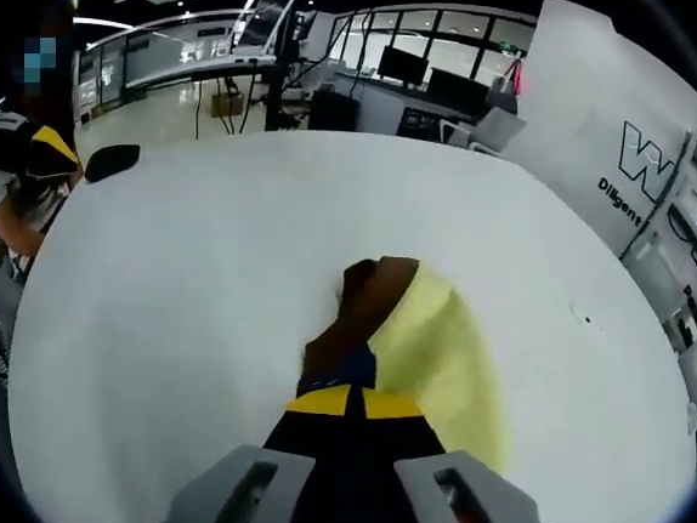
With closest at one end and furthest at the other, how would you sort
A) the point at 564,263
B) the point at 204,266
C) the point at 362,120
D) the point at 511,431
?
1. the point at 511,431
2. the point at 204,266
3. the point at 564,263
4. the point at 362,120

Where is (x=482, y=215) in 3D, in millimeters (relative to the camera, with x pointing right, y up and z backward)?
(180, 64, -309)

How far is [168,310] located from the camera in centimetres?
13.0

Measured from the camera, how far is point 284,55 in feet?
1.453

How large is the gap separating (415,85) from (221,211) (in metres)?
2.963

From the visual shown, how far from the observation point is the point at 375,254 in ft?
0.670

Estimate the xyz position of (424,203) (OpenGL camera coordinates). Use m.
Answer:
(0.089, 0.069, -0.287)

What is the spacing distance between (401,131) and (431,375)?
6.681ft

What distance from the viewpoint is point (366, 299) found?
5.02 inches

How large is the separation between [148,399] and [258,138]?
1.208 ft

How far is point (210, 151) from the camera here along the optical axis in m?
0.295

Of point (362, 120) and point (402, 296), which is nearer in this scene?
point (402, 296)

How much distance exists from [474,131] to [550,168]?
0.857 meters

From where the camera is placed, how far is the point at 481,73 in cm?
239.3

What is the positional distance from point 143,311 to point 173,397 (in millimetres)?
62

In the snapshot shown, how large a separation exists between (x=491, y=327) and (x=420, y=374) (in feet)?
0.343

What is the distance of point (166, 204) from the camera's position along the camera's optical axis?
0.655 feet

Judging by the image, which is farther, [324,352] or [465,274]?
[465,274]

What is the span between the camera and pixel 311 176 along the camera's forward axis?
27.8 centimetres

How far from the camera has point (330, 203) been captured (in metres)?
0.245

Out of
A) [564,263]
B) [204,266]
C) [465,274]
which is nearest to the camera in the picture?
[204,266]

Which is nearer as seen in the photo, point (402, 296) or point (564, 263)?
point (402, 296)

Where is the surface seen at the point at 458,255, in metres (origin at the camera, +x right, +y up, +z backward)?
(0.104, 0.006, -0.228)
